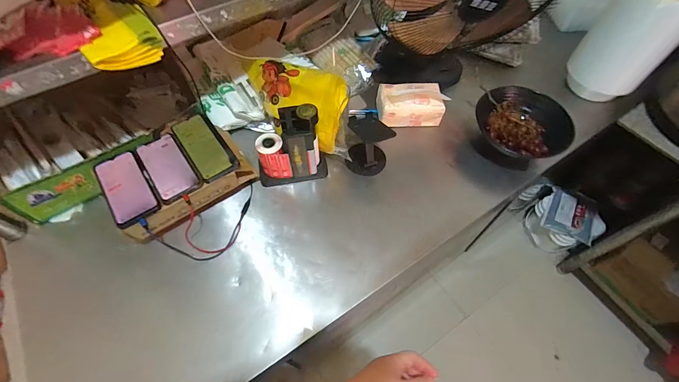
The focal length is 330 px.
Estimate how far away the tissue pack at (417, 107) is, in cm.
79.5
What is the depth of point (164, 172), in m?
0.635
